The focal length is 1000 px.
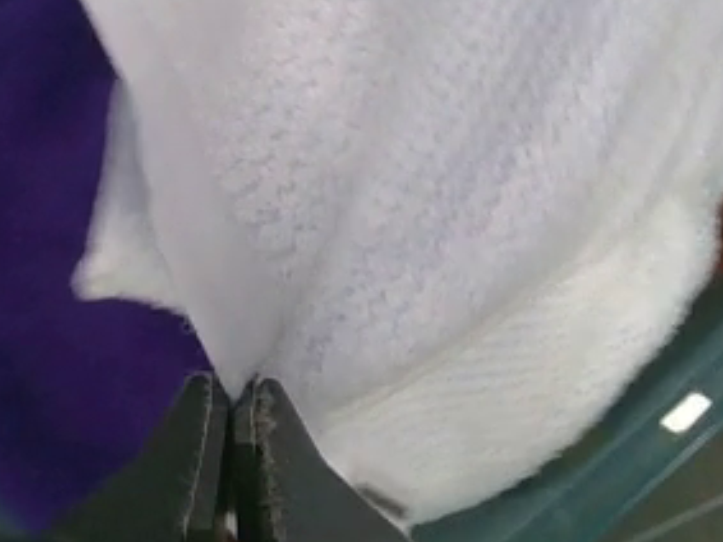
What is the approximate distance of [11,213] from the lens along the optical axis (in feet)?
0.940

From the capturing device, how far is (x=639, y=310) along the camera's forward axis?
27.9 centimetres

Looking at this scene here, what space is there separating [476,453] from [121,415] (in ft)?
0.335

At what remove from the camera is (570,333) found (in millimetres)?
273

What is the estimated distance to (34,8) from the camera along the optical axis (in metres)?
0.283

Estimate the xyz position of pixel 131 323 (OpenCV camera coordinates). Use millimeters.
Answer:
(-66, 15, 283)

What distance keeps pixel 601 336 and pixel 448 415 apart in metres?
0.047

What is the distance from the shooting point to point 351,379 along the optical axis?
0.160m

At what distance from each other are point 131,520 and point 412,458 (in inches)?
7.63

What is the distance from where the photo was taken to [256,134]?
0.155 meters

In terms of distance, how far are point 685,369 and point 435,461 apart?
0.251ft

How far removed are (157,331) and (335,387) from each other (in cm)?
13.6

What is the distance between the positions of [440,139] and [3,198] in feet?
0.555

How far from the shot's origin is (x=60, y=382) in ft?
0.939

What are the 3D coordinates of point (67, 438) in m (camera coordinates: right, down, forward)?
(-0.086, 0.049, 0.285)

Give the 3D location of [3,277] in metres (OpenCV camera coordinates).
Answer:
(-0.105, 0.002, 0.286)

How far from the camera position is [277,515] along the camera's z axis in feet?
0.294

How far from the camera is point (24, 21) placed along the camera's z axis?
0.928ft
